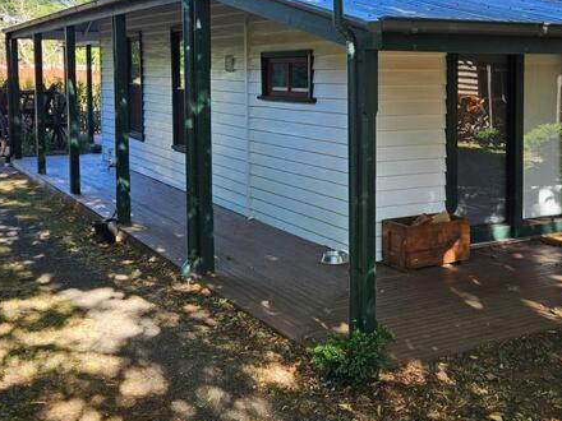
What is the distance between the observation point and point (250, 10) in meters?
5.41

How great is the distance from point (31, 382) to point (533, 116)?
5600 mm

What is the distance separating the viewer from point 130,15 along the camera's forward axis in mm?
9961

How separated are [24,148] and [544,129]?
1225 centimetres

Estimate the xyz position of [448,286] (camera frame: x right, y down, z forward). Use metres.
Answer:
(1.52, 0.67, 6.12)

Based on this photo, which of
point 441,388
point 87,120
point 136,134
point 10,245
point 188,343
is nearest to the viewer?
point 441,388

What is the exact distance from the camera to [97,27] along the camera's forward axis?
43.2 ft

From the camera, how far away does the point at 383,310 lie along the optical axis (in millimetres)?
5582

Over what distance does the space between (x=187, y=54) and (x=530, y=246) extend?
419 cm

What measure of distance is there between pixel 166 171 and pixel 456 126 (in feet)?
18.7

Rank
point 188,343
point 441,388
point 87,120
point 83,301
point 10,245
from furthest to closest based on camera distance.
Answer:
point 87,120
point 10,245
point 83,301
point 188,343
point 441,388

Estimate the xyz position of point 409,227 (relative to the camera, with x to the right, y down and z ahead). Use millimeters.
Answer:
(1251, 159, 6565)

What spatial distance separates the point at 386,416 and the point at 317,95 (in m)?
3.81

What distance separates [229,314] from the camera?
5.73 m

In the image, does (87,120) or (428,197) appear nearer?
(428,197)

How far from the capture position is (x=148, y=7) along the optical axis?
760 centimetres

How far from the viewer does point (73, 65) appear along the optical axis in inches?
406

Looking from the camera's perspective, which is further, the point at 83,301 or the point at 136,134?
the point at 136,134

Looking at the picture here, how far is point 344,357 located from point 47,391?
73.7 inches

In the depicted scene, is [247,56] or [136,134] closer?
[247,56]

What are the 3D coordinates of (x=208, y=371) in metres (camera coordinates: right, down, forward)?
(-0.47, 1.05, 4.77)

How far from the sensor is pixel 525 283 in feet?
20.0

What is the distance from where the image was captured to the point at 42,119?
13.5 meters
